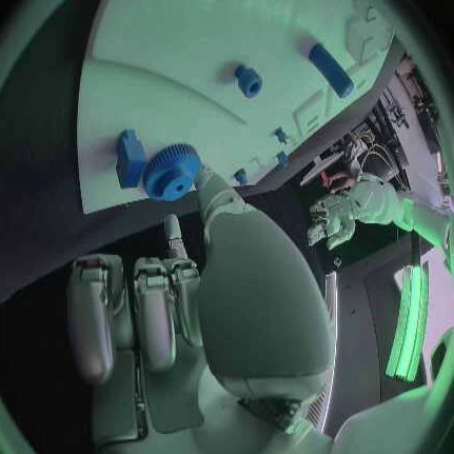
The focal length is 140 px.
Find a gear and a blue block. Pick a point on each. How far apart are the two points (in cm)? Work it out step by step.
Gear: pixel (171, 171), depth ~ 11.5 cm
Blue block: pixel (131, 159), depth ~ 6.6 cm
Gap across the image ~ 1.6 cm
Depth gap = 11.5 - 6.6 = 4.9 cm
Total distance = sqrt(gap across the image**2 + depth gap**2) = sqrt(1.6**2 + 4.9**2) = 5.2 cm
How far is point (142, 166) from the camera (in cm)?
7.3
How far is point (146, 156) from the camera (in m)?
0.102
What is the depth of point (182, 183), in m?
0.128
